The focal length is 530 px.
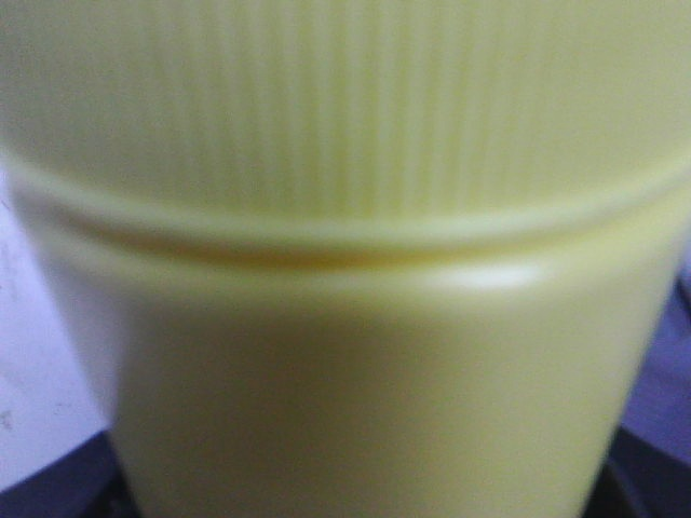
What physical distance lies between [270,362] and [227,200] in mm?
22

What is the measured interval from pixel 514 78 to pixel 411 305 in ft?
0.144

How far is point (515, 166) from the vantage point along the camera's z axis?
9.0 cm

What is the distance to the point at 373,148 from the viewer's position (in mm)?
69

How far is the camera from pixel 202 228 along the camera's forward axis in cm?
6.8

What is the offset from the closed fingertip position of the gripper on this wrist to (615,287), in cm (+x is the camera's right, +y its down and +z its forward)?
(5.9, -2.3, 0.6)

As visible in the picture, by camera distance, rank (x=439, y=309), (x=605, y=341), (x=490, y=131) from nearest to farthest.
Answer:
(x=439, y=309), (x=490, y=131), (x=605, y=341)

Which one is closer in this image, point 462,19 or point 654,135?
point 462,19

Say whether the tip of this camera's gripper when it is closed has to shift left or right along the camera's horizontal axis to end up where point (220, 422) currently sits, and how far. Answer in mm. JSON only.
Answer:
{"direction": "left", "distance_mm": 19}

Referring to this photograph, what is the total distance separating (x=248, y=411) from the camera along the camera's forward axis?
2.74 inches

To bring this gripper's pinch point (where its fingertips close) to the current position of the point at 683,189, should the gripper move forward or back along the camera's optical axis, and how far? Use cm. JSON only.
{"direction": "forward", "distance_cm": 2.3}

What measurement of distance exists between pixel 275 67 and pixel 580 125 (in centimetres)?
6.4

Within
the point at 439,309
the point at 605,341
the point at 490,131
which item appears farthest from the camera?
the point at 605,341

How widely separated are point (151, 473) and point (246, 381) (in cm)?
1.8

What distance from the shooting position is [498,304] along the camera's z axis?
0.232ft

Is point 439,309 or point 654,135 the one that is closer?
point 439,309

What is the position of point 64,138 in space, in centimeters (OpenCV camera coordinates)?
(-3.8, -1.5, 7.4)

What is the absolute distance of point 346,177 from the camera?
6.8 centimetres

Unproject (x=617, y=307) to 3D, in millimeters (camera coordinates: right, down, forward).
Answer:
(62, 14, 122)

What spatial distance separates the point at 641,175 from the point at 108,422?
0.121 meters

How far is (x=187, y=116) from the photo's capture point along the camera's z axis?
67 mm

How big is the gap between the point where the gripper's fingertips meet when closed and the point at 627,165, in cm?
7.9

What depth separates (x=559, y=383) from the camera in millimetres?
80

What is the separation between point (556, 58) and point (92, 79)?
0.229 ft

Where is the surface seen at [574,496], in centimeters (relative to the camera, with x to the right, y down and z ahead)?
(2.7, 2.9, 6.2)

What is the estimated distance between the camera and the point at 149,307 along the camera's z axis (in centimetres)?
6.0
